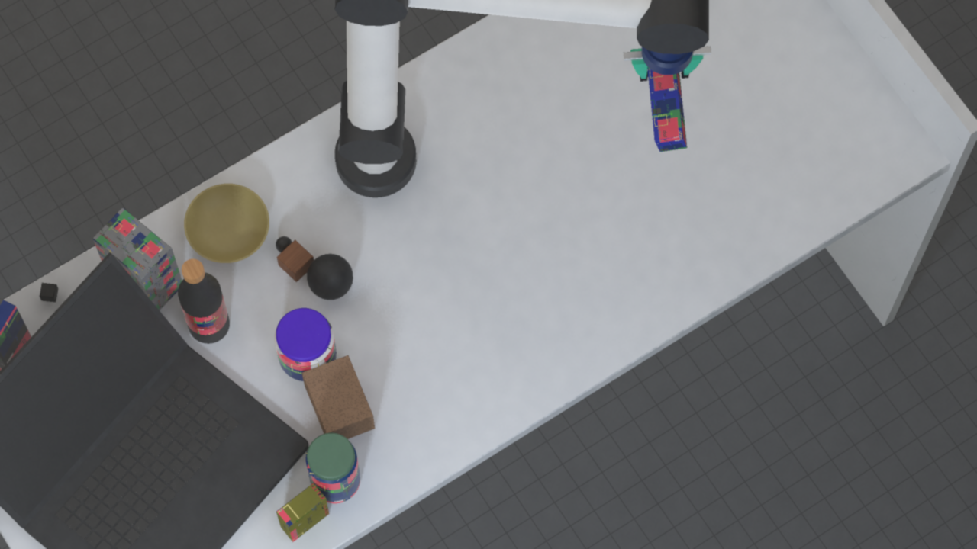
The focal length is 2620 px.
The block at (295, 261) sits three hundred seventy-five centimetres from the camera.
Relative to the camera, the bowl at (227, 223) sits at a depth of three hundred eighty-one centimetres.
The camera is separated from the laptop at (130, 430) by three hundred sixty-nine centimetres.
Judging by eye, point (201, 288) is three hundred fifty-eight centimetres from the camera.
The distance from the block at (295, 261) to the laptop at (130, 430) is thirty-four centimetres.
As for point (879, 422) and point (332, 454), the farther away is point (879, 422).
The nearer to the camera, of point (597, 64) and point (166, 76), is point (597, 64).
